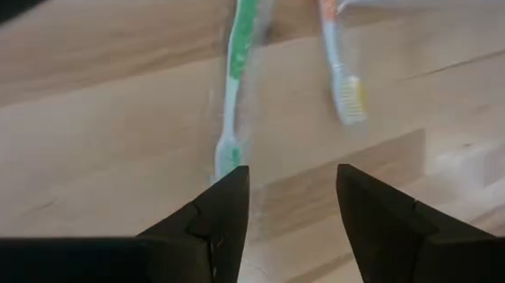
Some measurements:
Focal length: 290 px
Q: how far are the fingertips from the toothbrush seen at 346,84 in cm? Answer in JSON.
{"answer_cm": 10.6}
